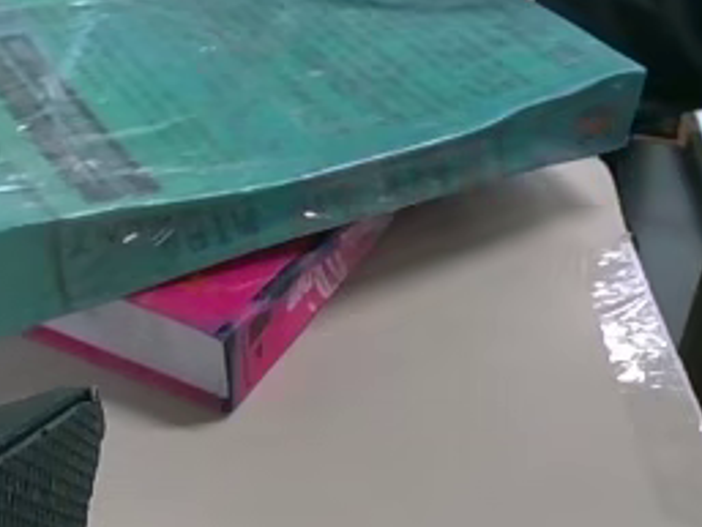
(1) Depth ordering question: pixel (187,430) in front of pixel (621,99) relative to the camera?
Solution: Yes.
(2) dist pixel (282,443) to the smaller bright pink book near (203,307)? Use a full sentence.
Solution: The distance of pixel (282,443) from the smaller bright pink book near (203,307) is about 4.1cm.
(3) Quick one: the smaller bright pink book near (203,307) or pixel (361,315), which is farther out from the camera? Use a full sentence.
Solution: Of pixel (361,315) and the smaller bright pink book near (203,307), the one farther from the camera is pixel (361,315).
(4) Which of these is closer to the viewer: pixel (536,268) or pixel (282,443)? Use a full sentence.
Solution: Checking pixel (536,268) against pixel (282,443), the one with less depth is pixel (282,443).
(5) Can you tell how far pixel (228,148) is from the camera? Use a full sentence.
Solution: The camera is separated from pixel (228,148) by 31.0cm.
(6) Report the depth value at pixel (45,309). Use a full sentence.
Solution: Pixel (45,309) appears at a camera distance of 27.4cm.
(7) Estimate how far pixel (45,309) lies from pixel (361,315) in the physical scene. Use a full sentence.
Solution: The 3D distance between pixel (361,315) and pixel (45,309) comes to 9.7cm.
